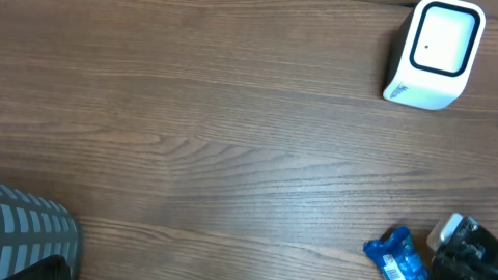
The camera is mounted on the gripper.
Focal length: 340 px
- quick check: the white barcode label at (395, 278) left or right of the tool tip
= right
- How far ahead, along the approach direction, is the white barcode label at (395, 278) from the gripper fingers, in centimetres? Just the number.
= 23.2
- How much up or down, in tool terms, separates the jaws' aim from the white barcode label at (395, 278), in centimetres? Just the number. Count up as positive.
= -24.2
